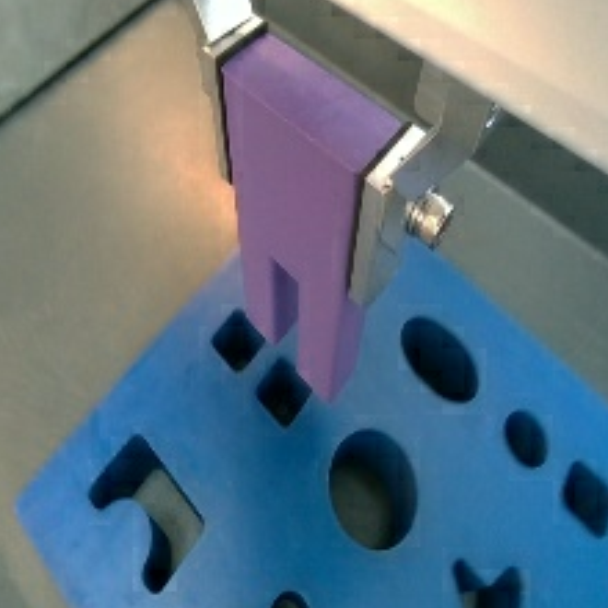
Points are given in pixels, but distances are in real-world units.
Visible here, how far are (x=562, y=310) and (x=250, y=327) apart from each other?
228 millimetres

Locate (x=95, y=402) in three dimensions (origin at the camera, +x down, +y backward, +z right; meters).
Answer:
(0.046, -0.263, -0.131)

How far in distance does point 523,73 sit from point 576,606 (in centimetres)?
19.9

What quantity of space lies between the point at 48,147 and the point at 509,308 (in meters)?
0.372

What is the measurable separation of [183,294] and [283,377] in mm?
98

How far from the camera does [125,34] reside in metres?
0.404

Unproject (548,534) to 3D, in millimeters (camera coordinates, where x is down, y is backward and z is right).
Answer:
(81, -208, 115)

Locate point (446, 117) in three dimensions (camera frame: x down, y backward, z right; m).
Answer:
(-0.032, -0.100, 0.032)

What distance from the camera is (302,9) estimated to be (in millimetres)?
424

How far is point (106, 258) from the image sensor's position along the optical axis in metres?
0.305

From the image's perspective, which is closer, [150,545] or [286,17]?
[150,545]

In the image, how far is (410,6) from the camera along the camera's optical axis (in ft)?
0.253

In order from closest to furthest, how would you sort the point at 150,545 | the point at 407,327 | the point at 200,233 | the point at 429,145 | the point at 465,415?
the point at 429,145, the point at 150,545, the point at 465,415, the point at 407,327, the point at 200,233

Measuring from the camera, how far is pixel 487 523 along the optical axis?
0.207 metres

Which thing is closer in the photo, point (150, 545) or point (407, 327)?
point (150, 545)

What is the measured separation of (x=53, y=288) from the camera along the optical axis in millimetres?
292

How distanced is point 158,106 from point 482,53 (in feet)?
1.148

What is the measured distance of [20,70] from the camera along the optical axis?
35.6cm

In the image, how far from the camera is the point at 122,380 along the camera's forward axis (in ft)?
0.719

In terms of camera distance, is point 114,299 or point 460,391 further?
point 114,299

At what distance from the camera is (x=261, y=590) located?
0.187m

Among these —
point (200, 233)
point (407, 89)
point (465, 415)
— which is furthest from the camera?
point (407, 89)

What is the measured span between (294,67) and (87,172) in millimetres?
275
